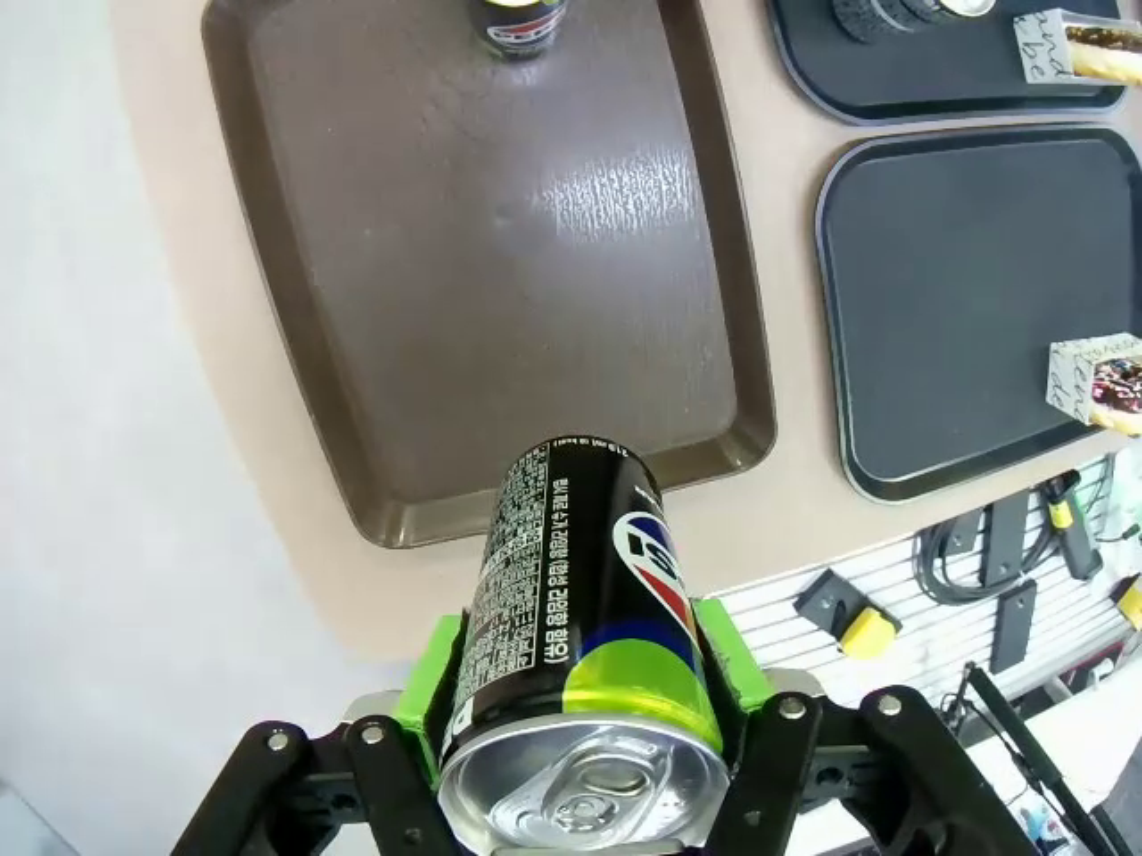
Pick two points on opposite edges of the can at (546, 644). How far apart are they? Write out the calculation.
True size ≈ 4.3 cm
Edges: (464, 649), (695, 637)
Apparent size = √((695 - 464)² + (649 - 637)²) = 231 px
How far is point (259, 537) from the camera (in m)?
1.155
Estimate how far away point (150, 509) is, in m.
1.115
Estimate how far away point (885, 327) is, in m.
0.402
